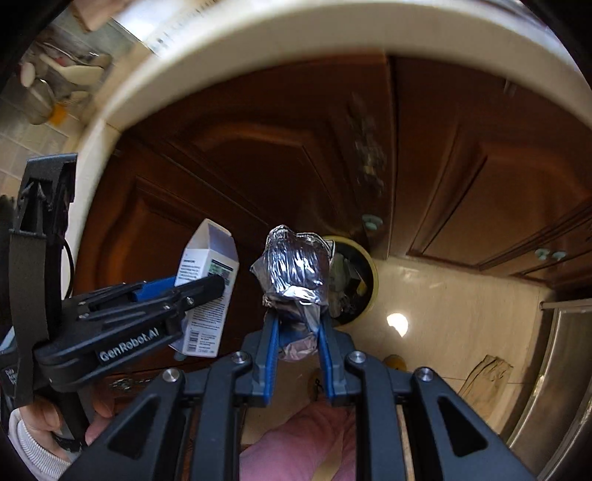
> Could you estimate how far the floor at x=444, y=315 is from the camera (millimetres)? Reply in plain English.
Roughly 629mm.
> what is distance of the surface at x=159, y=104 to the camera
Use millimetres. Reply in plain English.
It's 165mm away.
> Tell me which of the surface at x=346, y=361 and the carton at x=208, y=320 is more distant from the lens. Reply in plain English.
I think the carton at x=208, y=320.
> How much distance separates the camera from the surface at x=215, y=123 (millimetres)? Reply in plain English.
That's 211mm.
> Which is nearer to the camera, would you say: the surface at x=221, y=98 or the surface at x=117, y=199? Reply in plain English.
The surface at x=221, y=98 is closer.
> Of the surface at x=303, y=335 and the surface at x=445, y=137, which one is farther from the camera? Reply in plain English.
Probably the surface at x=445, y=137.
